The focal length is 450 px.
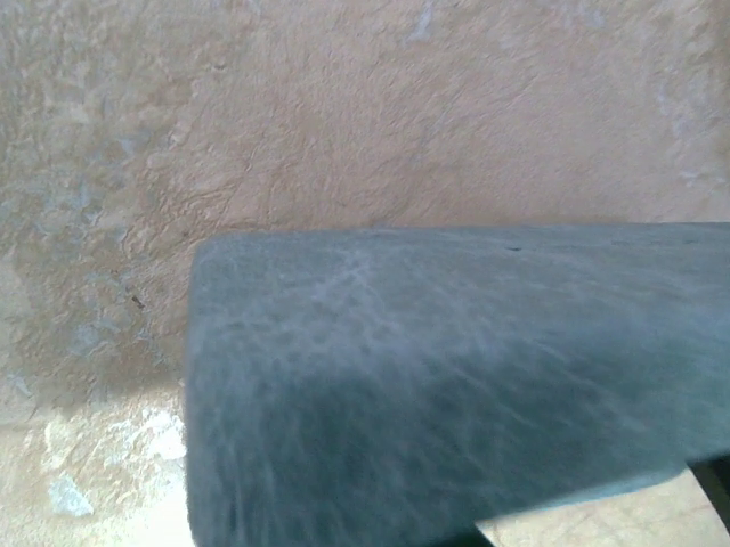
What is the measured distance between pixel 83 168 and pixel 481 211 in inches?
3.92

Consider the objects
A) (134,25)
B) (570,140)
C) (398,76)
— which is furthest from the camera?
(570,140)

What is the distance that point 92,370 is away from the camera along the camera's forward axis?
102mm

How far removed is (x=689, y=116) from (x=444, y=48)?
0.308ft

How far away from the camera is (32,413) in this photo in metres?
0.099

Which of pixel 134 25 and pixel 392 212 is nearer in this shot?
pixel 134 25

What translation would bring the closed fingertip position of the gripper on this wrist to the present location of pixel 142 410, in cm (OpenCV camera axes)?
(-5.6, -0.1, 1.1)

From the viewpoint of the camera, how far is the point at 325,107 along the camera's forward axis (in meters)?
0.109

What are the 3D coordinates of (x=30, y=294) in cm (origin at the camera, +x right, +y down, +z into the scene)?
(-7.3, 0.4, 9.5)

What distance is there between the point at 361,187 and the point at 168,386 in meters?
0.069

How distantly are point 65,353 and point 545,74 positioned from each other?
5.67 inches

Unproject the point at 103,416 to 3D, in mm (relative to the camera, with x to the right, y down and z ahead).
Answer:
(-62, 33, 104)

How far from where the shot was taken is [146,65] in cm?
9.5

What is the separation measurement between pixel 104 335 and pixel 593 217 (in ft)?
0.468

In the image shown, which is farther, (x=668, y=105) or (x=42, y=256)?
(x=668, y=105)

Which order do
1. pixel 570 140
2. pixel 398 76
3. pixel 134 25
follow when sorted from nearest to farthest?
pixel 134 25 → pixel 398 76 → pixel 570 140

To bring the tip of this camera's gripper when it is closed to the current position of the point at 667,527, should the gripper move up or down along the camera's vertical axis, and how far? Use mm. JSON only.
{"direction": "down", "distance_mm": 71}

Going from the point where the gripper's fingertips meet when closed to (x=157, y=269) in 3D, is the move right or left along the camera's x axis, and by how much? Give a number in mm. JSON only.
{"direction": "left", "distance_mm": 50}

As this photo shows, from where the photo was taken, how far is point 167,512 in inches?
4.45

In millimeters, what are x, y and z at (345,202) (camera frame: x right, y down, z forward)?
(-6, -19, 115)

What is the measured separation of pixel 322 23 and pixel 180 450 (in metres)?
0.111

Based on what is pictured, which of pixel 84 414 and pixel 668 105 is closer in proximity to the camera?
pixel 84 414

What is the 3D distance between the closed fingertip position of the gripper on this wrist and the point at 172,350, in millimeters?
52

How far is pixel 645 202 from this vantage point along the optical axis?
0.148 meters

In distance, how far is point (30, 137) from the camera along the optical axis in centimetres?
9.0

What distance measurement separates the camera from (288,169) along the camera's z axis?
0.356ft

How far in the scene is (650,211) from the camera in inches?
5.89
